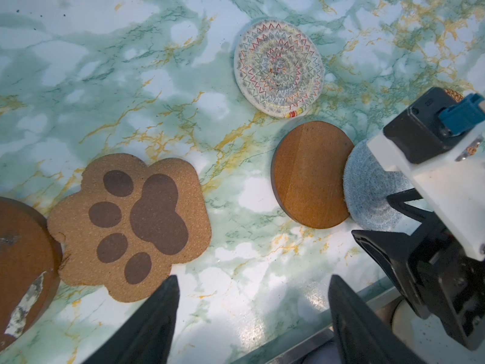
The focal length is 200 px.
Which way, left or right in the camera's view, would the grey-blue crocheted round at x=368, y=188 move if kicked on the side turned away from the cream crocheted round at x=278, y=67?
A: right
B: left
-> B: left
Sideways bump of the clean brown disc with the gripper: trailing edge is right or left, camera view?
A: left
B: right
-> A: left
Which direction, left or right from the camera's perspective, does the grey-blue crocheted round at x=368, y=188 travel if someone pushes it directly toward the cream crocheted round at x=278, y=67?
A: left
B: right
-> A: left
